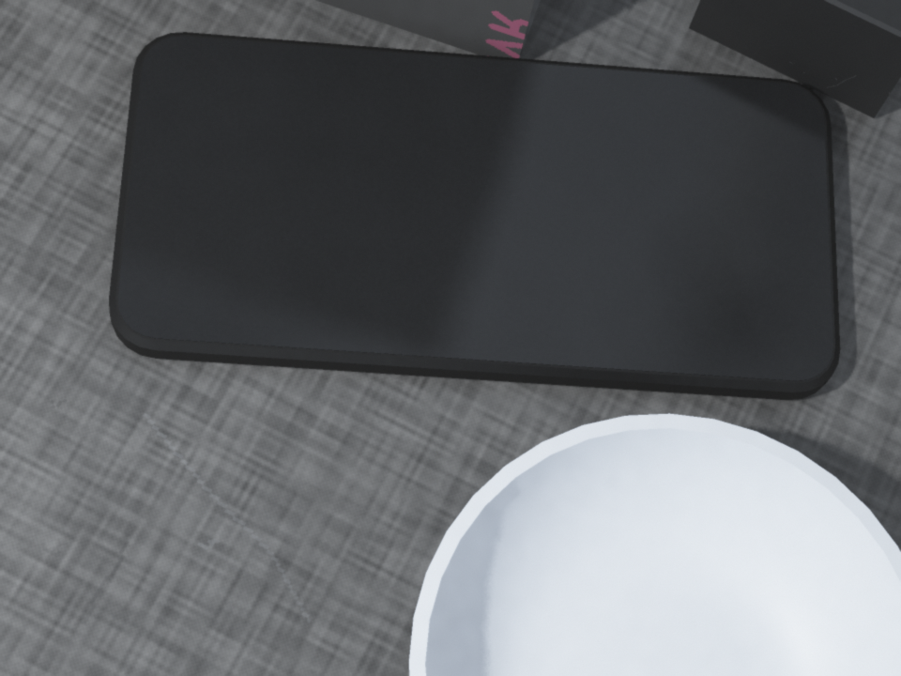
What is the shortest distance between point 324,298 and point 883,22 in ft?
0.43

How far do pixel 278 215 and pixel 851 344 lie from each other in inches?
5.00

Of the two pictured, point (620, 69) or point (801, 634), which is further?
point (620, 69)

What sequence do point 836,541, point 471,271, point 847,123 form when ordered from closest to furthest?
point 836,541 → point 471,271 → point 847,123

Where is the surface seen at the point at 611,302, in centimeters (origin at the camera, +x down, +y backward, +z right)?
(-0.7, -41.1, 3.4)

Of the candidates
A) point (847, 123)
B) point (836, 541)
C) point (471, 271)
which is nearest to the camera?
point (836, 541)

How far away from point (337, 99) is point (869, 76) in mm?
117

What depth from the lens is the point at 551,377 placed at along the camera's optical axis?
0.41 m

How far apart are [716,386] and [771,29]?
0.08 meters

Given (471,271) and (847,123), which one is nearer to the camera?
(471,271)

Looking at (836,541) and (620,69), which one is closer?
(836,541)

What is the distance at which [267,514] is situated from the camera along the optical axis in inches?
15.59

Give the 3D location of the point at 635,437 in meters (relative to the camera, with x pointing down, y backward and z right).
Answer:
(0.019, -0.382, 0.036)

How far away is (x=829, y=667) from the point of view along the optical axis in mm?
387

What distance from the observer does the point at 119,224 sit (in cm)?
40.8

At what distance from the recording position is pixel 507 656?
1.261ft

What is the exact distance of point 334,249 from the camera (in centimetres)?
40.9

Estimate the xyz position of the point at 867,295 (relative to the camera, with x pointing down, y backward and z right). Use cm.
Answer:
(-0.9, -42.7, 9.2)

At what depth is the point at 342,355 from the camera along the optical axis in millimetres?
402

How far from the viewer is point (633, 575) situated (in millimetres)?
395

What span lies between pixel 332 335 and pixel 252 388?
0.02 m

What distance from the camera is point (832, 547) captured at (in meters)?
0.39

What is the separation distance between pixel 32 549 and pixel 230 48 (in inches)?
4.60
